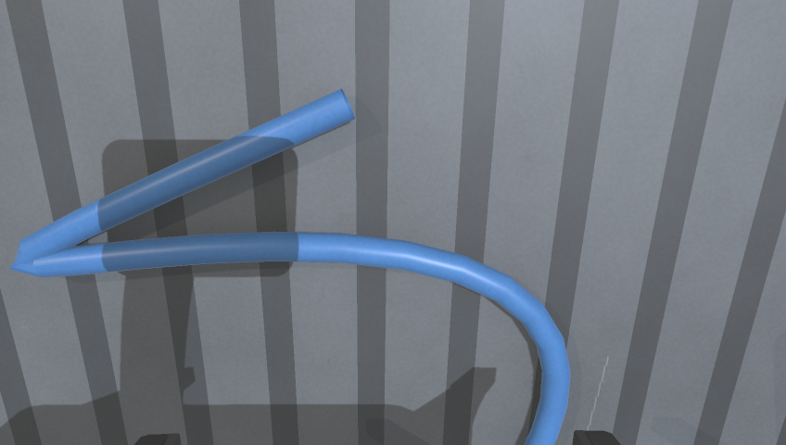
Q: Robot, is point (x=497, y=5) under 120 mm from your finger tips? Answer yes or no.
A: yes
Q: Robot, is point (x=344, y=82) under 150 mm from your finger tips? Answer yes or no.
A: yes
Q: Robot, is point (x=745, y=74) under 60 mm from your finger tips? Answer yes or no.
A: no
